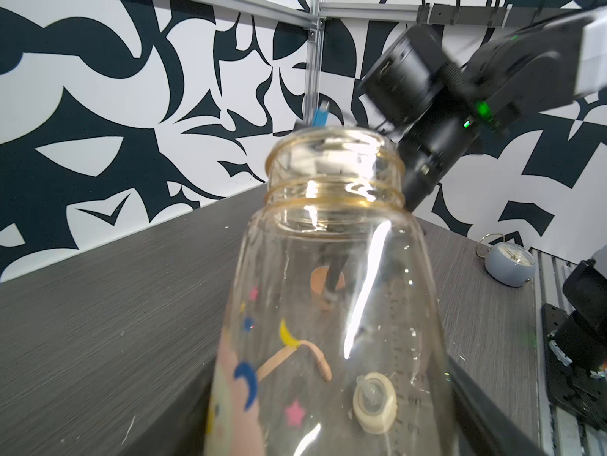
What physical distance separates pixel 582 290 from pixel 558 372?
0.392 feet

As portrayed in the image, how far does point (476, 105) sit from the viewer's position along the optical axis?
0.630ft

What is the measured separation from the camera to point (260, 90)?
703 millimetres

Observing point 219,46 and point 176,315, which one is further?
point 219,46

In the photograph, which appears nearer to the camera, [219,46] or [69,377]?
[69,377]

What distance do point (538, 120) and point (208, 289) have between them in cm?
75.1

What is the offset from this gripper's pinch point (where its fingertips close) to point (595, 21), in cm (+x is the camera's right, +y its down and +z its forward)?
(19.6, -18.4, 5.8)

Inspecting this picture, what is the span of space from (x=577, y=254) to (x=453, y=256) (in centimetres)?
30.5

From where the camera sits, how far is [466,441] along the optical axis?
0.197 feet

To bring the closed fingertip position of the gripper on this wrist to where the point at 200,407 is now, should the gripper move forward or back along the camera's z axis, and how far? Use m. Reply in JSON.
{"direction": "back", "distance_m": 0.019}

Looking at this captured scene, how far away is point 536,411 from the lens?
1.015ft

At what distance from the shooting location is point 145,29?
18.51 inches

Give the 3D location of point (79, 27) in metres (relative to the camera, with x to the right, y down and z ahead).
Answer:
(-0.340, -0.288, 0.413)

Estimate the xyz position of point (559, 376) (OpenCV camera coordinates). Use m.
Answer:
(0.365, 0.199, 0.335)

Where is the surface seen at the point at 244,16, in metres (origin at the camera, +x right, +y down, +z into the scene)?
(-0.135, -0.461, 0.591)

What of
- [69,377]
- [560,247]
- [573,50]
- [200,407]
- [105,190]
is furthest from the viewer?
[560,247]

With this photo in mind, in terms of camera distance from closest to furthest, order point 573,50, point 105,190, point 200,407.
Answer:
point 200,407 → point 573,50 → point 105,190

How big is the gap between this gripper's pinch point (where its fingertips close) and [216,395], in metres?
0.044

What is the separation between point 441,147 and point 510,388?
13.41 inches

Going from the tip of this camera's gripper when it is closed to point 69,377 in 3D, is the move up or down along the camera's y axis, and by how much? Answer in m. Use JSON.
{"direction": "down", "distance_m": 0.114}

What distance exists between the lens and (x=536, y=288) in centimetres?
49.0

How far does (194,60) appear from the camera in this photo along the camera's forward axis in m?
0.547

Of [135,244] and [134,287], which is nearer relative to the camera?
[134,287]

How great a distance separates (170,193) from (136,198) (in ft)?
0.226

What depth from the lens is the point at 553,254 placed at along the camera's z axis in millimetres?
577

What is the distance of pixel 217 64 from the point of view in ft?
1.929

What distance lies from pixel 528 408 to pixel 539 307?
221mm
